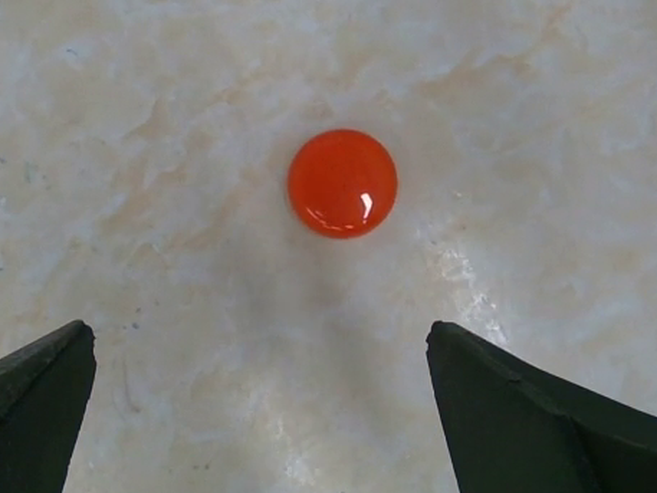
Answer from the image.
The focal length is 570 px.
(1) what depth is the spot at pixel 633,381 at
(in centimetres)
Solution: 26.1 centimetres
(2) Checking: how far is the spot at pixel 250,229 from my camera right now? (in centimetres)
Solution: 26.7 centimetres
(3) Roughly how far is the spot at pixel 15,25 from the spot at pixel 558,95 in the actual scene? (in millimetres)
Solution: 268 millimetres
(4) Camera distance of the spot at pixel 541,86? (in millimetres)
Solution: 267 millimetres
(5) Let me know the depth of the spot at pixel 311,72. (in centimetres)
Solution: 27.0 centimetres
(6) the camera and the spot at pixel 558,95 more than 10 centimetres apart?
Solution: yep
